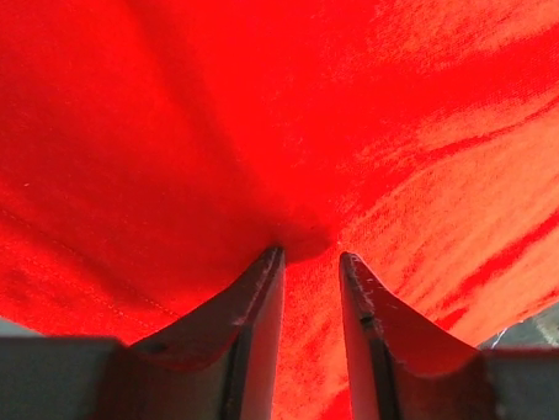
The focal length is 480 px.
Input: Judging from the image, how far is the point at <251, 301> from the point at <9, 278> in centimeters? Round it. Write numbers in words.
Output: Six centimetres.
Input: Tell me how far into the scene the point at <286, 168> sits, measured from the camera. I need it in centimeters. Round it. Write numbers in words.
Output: Thirteen centimetres.
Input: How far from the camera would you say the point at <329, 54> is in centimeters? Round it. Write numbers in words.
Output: Eleven centimetres.
